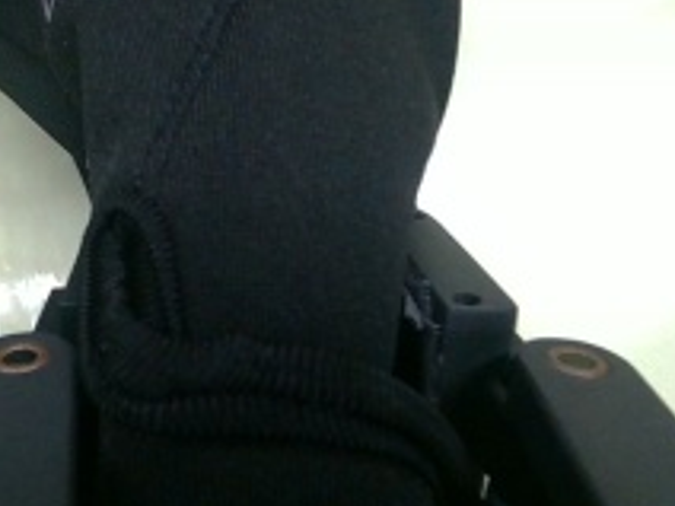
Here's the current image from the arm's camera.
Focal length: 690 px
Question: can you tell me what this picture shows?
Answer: it's a close-up of a black fabric item with thick stitched edging, between the dark parts of a gripper, against a pale background.

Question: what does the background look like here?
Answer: it's a plain, pale whitish surface that's brightly lit.

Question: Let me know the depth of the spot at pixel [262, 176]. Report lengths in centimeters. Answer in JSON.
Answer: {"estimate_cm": 7.6}

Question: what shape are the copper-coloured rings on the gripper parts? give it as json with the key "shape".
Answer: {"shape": "round"}

